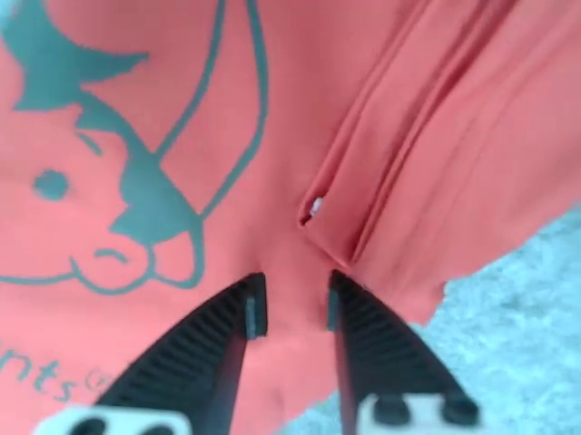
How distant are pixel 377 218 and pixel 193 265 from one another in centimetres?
6.2

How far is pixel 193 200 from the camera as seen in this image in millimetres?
125

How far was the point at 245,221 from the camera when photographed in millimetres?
128

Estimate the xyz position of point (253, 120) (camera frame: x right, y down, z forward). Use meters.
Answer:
(-0.010, -0.029, 0.119)

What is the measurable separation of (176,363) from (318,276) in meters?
0.059

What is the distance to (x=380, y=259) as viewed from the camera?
0.435 ft

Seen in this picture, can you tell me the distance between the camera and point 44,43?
108 mm

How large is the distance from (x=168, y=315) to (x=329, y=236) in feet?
0.214

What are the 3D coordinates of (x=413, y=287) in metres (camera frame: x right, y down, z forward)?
(0.042, 0.023, 0.138)

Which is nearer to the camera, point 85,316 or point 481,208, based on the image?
point 481,208

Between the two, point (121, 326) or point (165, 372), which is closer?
point (165, 372)

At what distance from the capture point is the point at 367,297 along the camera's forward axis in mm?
117

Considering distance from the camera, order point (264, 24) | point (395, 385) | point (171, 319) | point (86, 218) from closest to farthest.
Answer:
1. point (395, 385)
2. point (264, 24)
3. point (86, 218)
4. point (171, 319)

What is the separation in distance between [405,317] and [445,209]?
0.044 meters

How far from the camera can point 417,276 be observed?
0.444ft

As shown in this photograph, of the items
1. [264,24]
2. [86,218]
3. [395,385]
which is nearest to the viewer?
[395,385]

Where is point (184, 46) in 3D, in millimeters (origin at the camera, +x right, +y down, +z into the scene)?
(-28, -46, 109)

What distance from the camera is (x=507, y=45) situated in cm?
11.1

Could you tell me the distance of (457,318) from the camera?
0.160 metres

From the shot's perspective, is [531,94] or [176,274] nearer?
[531,94]

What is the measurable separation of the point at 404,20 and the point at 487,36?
2.3cm

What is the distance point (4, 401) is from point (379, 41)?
0.632 feet

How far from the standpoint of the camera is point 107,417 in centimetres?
7.4
